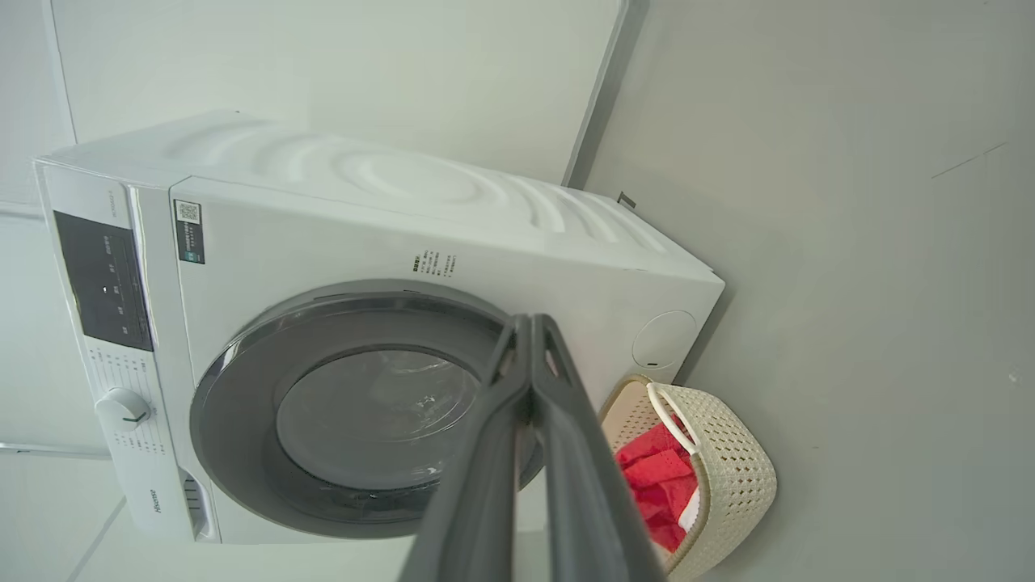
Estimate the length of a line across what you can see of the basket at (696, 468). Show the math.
Physical span ~ 17.7 cm
Edges: (659, 384), (732, 549)
Apparent span = sqrt((732 - 659)**2 + (549 - 384)**2) = 180 px
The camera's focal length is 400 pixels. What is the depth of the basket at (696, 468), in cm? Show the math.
Depth = focal length * physical span / apparent span = 400 * 17.7 / 180 = 39.3 cm
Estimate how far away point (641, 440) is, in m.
0.488
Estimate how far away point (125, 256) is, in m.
0.290
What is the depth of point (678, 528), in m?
0.425
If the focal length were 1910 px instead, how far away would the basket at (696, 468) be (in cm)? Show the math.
Depth = focal length * physical span / apparent span = 1910 * 17.7 / 180 = 187.8 cm
